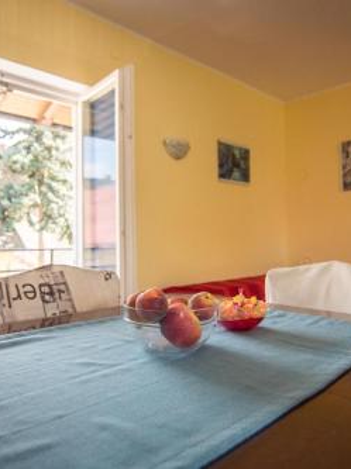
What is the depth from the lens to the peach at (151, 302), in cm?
80.4
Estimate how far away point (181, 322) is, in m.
0.770
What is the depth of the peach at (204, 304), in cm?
87.1
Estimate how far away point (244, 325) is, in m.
0.990
